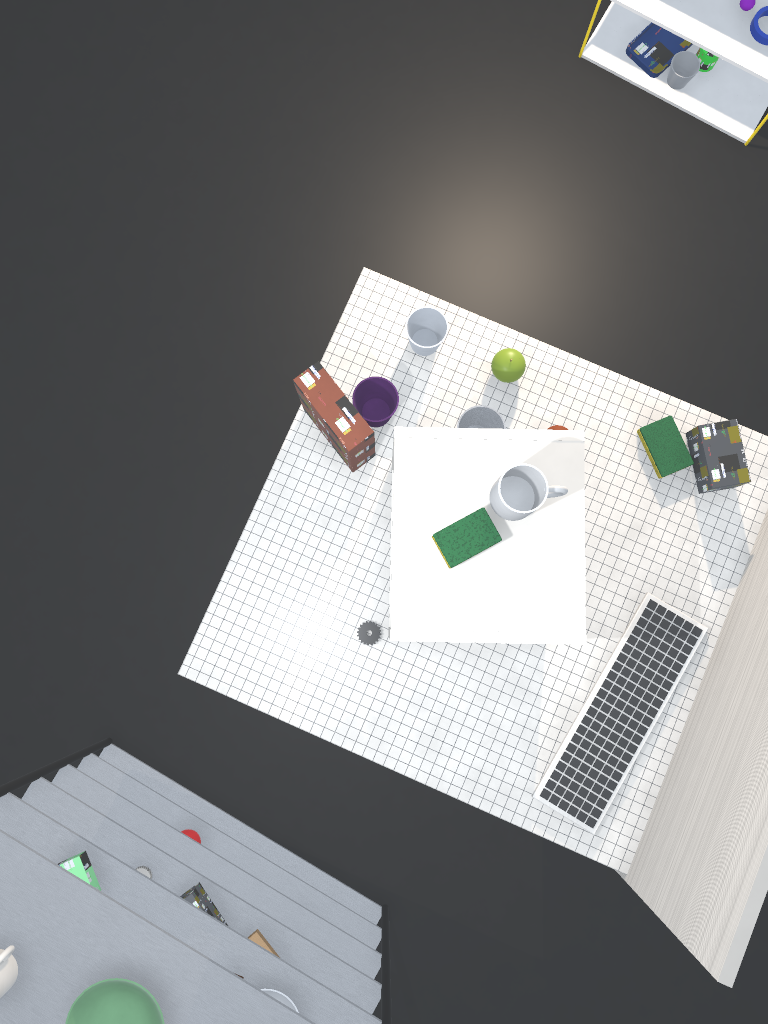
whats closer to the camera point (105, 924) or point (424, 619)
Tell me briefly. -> I'd say point (424, 619).
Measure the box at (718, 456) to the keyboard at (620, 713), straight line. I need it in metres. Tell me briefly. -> Just about 0.51 m.
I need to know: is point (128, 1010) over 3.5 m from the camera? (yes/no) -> no
